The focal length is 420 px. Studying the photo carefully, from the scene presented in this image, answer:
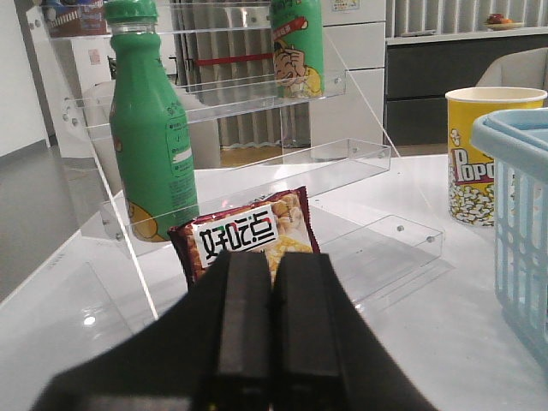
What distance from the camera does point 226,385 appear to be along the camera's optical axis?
70 millimetres

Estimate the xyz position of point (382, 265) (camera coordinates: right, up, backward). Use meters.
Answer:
(0.131, -0.096, -0.511)

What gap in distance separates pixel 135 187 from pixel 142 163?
0.078ft

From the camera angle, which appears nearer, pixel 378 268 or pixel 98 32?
pixel 98 32

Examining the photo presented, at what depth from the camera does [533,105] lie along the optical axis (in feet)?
1.682

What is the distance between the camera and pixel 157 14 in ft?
1.138

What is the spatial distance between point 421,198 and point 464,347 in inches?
14.20

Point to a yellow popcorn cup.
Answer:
(479, 155)

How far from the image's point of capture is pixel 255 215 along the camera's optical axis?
382mm

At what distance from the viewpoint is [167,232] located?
35.7 centimetres

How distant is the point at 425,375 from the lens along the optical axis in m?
0.347

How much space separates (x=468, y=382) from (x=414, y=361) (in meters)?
0.043

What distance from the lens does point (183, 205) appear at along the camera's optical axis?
386 mm

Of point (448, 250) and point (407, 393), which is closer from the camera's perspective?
point (407, 393)

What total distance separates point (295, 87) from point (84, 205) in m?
0.295

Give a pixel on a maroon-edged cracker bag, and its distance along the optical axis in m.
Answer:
(244, 232), 0.374 m

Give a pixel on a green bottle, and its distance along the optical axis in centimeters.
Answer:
(149, 136), 35.4 centimeters

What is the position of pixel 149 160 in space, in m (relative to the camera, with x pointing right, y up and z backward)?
(-0.108, 0.022, -0.361)

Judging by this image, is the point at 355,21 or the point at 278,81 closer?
the point at 278,81

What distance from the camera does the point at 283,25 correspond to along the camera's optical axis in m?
0.512
